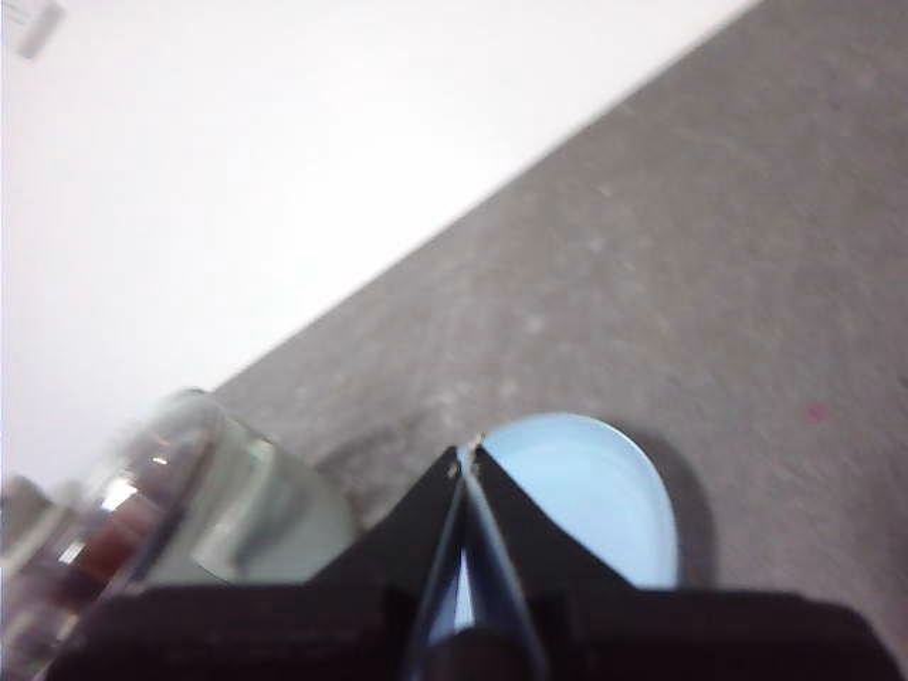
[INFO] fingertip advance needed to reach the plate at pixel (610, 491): 0.163m
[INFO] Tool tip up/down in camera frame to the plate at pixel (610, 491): Down
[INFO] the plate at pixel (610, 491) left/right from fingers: Right: 0.075m
